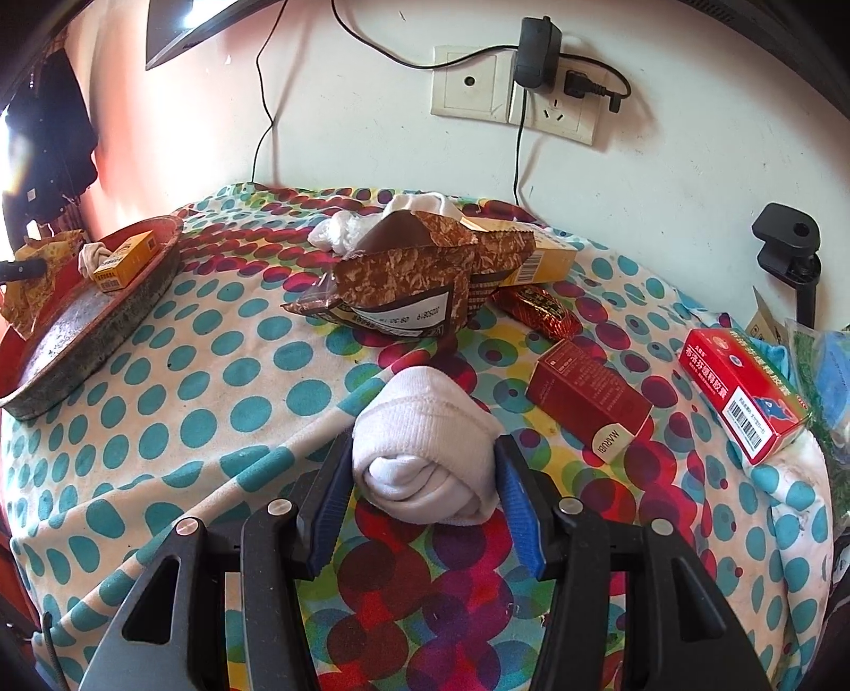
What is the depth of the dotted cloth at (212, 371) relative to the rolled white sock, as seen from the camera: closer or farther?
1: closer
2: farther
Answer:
2: farther
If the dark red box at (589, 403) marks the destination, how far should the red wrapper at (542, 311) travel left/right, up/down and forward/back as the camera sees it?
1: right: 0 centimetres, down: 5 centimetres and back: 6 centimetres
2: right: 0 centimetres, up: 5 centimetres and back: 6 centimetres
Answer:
1: right: 0 centimetres, down: 5 centimetres and back: 6 centimetres
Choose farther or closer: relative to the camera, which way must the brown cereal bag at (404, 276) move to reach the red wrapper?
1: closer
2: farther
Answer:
2: farther
